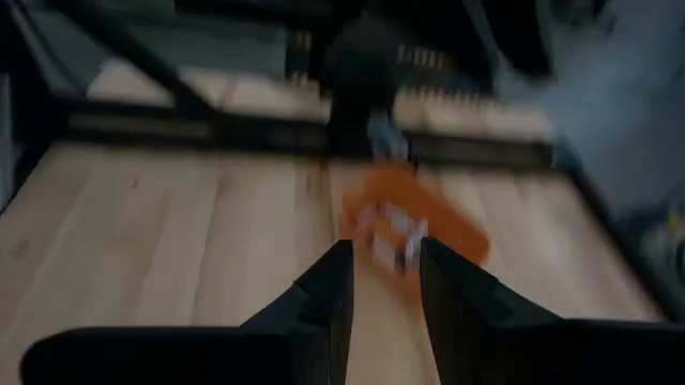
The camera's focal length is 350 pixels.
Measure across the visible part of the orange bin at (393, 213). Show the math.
Physical span ≈ 10.3 cm
Opposite edges: (378, 267), (440, 196)
Span in the image = √((440 − 378)² + (267 − 196)²) = 94 px
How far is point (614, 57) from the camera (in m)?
3.475
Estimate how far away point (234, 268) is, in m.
0.349
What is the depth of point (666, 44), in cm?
377.6
